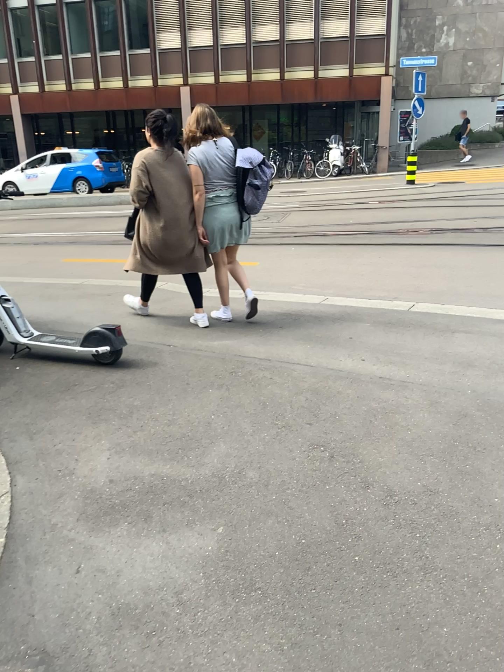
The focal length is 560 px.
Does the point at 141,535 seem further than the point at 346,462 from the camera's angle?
No

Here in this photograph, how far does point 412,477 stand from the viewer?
2391 millimetres

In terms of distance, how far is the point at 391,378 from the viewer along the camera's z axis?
3.37m

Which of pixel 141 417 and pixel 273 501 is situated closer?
pixel 273 501

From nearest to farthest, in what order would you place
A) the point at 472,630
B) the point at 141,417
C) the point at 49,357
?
the point at 472,630 → the point at 141,417 → the point at 49,357

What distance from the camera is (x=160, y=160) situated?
4266mm

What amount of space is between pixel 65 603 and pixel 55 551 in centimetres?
27

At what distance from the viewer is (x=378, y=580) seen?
1.86m

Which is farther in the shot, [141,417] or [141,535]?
[141,417]

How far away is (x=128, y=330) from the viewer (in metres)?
4.47

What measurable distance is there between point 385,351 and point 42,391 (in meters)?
2.24

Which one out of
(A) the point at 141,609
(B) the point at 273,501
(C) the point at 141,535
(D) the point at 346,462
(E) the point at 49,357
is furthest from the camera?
(E) the point at 49,357

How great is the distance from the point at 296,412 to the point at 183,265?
1857mm

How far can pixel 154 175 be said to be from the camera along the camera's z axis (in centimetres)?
428

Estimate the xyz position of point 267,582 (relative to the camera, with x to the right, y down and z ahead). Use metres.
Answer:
(0.06, 0.85, 1.88)

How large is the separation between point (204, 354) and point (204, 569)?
6.70 ft

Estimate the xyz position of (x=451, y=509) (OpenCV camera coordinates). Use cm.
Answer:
(78, 70, 218)

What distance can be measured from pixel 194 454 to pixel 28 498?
74cm

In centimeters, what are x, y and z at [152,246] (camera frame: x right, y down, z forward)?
(-77, -64, 439)

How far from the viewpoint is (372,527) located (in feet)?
6.93

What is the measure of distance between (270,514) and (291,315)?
264 cm

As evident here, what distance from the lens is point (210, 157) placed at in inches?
165

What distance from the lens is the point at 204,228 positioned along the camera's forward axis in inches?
170
